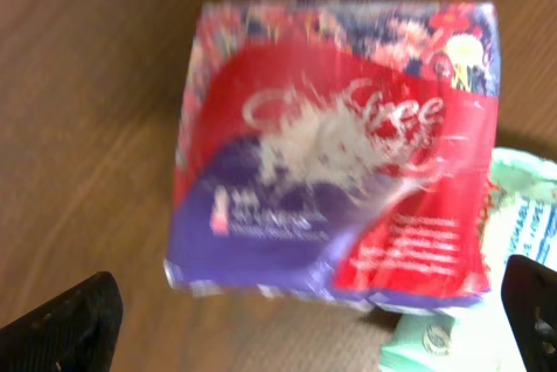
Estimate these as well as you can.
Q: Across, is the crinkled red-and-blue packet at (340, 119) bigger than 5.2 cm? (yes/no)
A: Yes
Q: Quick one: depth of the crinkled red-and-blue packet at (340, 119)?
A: About 14.7 cm
